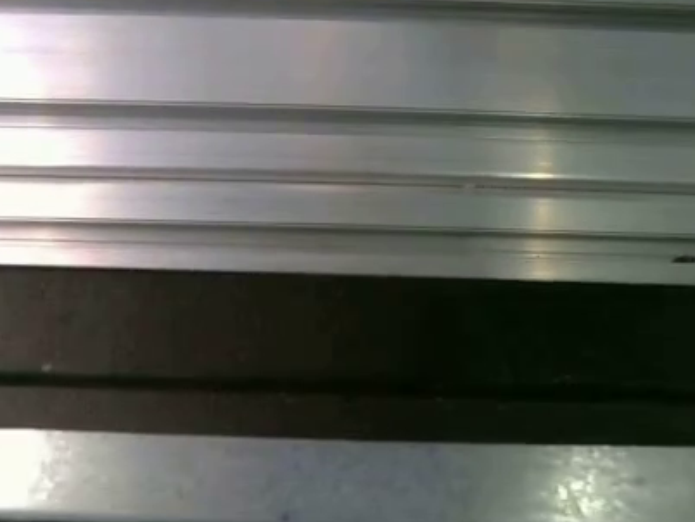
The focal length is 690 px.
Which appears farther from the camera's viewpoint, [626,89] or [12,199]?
[626,89]

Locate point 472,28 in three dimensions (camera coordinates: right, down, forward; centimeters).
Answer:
(4.2, -7.9, 24.3)

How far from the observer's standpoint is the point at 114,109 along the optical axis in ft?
0.754

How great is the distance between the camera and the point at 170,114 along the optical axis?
232 mm

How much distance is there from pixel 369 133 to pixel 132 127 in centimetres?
8.0

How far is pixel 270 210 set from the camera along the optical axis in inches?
9.14

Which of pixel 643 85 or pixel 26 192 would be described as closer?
pixel 26 192

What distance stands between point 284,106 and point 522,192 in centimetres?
8.6

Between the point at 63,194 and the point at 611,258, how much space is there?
0.613ft

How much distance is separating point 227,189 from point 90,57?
0.209ft

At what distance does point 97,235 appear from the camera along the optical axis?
0.741 feet

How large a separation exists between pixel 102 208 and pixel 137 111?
0.114 feet

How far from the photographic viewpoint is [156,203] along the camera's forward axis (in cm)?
22.9

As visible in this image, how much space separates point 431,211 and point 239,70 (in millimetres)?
80

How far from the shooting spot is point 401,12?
24.1cm

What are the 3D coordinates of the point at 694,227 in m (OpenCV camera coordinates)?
(0.119, -0.011, 0.244)

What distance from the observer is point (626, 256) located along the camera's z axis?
0.241 m

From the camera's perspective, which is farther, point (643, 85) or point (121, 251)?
point (643, 85)

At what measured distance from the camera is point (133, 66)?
23.1 cm

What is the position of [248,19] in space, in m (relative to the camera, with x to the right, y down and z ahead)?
(-0.034, -0.081, 0.237)

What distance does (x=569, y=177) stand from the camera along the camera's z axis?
0.242m
